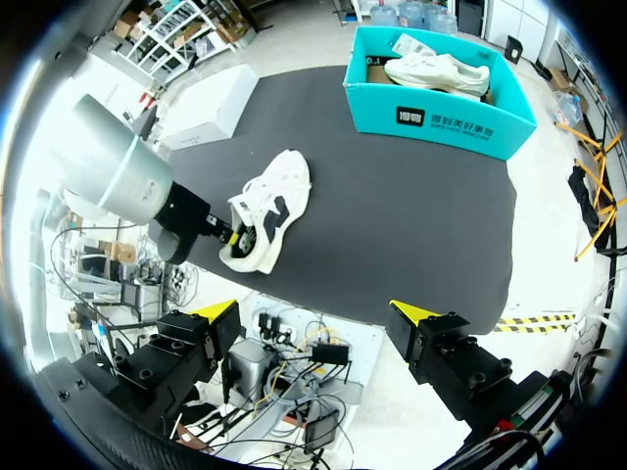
Prompt: Out of the shoe at x=268, y=211 and pixel x=225, y=288, which one is the farther away?
Response: Pixel x=225, y=288.

Prompt: So how far away from us is the teal shoebox at x=440, y=122 in this picture?
Response: ~317 mm.

Prompt: How much distance separates the camera from pixel x=233, y=154?
Response: ~566 mm.

Prompt: please estimate depth for pixel x=332, y=154
Response: ~462 mm.

Prompt: From this vantage point, how far off is pixel x=313, y=292?
Response: ~423 mm.

Prompt: Based on this photo, what's the distance between pixel x=332, y=154 and the teal shoebox at x=440, y=122?
Response: ~257 mm.

